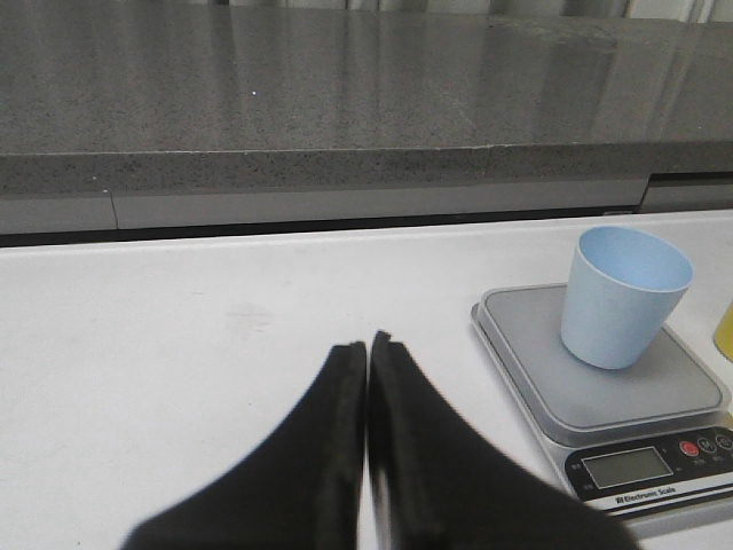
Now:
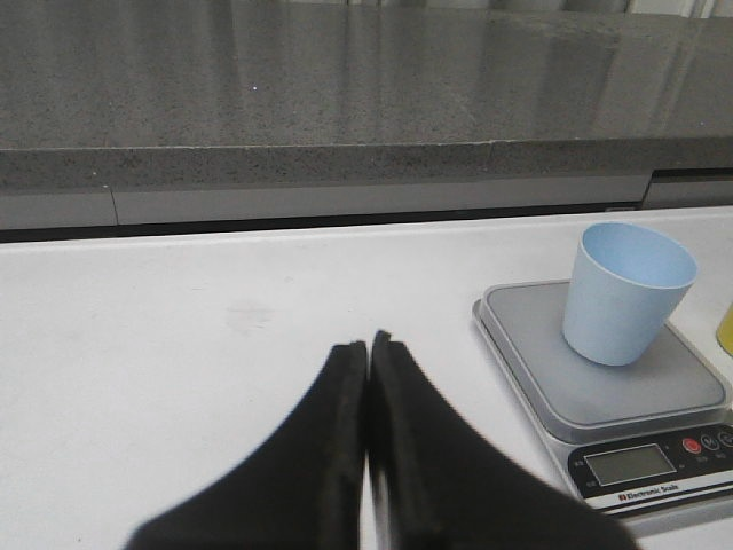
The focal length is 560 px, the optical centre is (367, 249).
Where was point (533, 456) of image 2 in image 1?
[531, 458]
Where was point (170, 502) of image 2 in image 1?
[169, 505]
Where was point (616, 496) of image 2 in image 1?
[614, 499]
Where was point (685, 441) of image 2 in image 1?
[682, 444]
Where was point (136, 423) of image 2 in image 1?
[136, 426]
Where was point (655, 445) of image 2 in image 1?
[653, 448]
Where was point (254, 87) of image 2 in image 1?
[254, 92]
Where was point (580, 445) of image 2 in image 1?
[577, 448]
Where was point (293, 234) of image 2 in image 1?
[292, 238]
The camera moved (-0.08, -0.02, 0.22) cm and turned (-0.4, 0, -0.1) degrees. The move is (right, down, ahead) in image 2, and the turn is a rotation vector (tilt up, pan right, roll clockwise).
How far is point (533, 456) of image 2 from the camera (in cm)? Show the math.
Same point in image 1: (531, 458)
Lens distortion: small
Corrected for the turn = (531, 458) rotated by (0.4, 0, 0.1) degrees = (530, 454)
Parallax in x = 530 - 533 = -3 px, too small to triangulate
Estimated depth ≈ 38.2 cm
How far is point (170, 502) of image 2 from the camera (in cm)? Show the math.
Same point in image 1: (169, 505)
Lens distortion: small
Corrected for the turn = (169, 505) rotated by (0.4, 0, 0.1) degrees = (169, 500)
Parallax in y = 500 - 502 = -2 px, too small to triangulate
Estimated depth ≈ 34.0 cm
